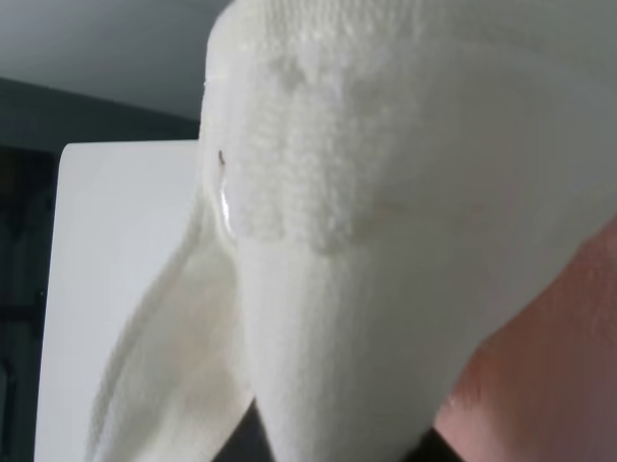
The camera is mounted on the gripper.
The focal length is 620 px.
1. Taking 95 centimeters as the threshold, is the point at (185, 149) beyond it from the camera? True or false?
False.
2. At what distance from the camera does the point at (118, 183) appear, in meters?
Roughly 0.512 meters.
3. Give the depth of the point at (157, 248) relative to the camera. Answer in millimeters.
That's 458 millimeters.
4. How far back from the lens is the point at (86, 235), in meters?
0.566 meters or so.
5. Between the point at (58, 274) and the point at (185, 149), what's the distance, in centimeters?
Roughly 27.7 centimeters.
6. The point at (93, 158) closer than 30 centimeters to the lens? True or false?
False.
